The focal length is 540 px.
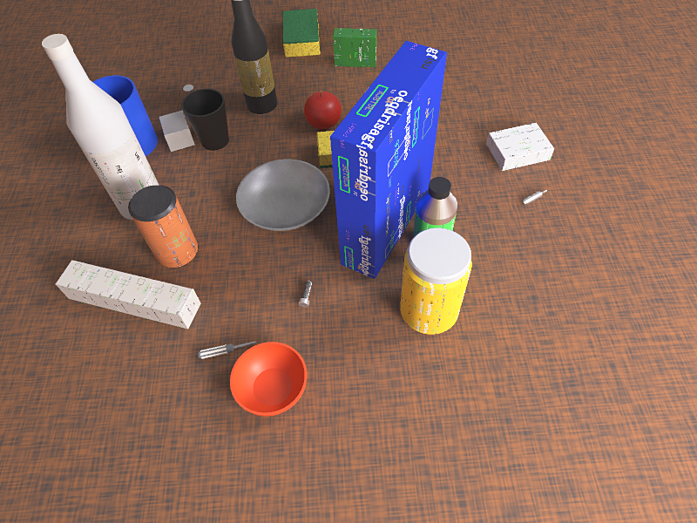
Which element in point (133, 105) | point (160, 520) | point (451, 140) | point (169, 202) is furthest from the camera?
point (451, 140)

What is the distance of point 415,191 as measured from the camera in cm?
81.4

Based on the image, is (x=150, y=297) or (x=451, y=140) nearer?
(x=150, y=297)

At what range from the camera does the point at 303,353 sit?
73.6 centimetres

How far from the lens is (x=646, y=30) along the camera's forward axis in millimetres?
1124

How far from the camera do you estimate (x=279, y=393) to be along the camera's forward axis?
0.701m

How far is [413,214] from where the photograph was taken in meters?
0.864

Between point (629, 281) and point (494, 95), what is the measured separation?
443 mm

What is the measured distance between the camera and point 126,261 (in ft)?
2.736

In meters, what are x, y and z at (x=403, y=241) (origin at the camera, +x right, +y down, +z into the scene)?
(0.086, -0.031, 0.837)

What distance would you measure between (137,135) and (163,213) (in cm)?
27.4

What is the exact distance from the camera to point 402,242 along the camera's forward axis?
2.742 ft

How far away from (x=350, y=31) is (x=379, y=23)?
16.0 centimetres

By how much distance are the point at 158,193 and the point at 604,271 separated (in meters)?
0.654

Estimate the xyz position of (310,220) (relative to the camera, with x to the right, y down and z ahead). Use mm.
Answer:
(-58, -64, 826)

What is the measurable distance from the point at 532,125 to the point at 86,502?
2.864 ft

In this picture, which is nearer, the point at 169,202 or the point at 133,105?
the point at 169,202

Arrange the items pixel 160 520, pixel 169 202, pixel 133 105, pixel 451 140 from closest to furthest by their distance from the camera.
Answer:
pixel 160 520 → pixel 169 202 → pixel 133 105 → pixel 451 140

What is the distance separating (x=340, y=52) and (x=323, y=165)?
0.286 m

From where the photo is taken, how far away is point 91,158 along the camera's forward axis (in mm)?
769

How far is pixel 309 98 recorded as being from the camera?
0.951 meters

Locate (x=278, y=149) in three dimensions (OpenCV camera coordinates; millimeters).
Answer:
(-126, -201, 962)

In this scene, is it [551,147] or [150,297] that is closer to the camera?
[150,297]
